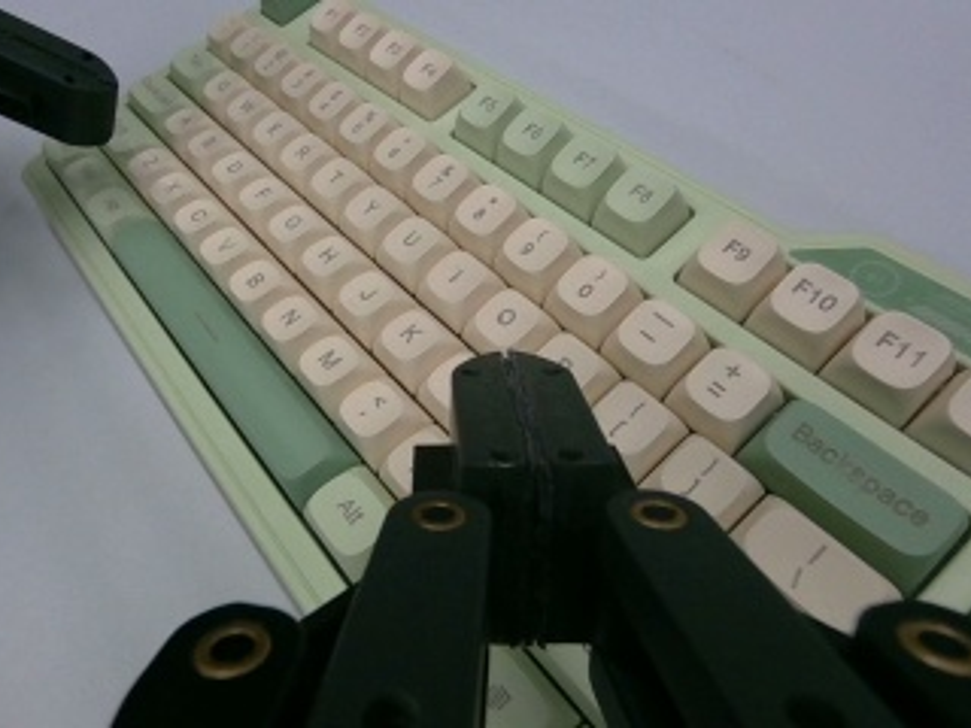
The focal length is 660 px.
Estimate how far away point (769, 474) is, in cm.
12.8
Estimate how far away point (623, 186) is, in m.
0.165
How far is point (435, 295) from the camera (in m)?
0.168
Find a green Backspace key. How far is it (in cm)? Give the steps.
Position in the image: (857, 483)
Edges: (827, 530), (886, 453)
Apparent span = sqrt((886 - 827)^2 + (530 - 453)^2) = 97 px
Physical span: about 1.8 cm
Distance = focal length * physical span / apparent span = 660 * 1.8 / 97 = 12.2 cm
